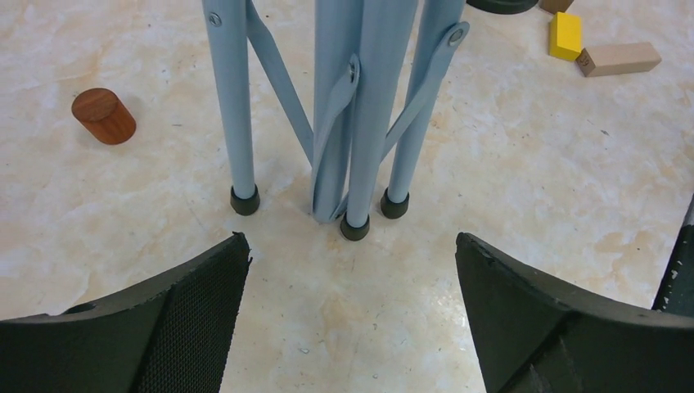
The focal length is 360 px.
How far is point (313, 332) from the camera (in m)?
0.22
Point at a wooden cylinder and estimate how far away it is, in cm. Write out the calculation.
Position in the image: (100, 110)
Opposite edges: (89, 131), (120, 100)
Span in pixels = sqrt((120 - 89)^2 + (131 - 100)^2) = 44 px
Real span ≈ 2.9 cm
Distance from the camera = focal length * real span / span in pixels = 360 * 2.9 / 44 = 23.7 cm
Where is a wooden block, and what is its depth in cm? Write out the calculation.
Position in the image: (625, 57)
Opposite edges: (577, 62), (659, 55)
Span in pixels = sqrt((659 - 577)^2 + (62 - 55)^2) = 82 px
Real span ≈ 7.9 cm
Distance from the camera = focal length * real span / span in pixels = 360 * 7.9 / 82 = 34.7 cm
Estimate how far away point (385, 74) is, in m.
0.13
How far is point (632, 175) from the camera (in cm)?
29.8
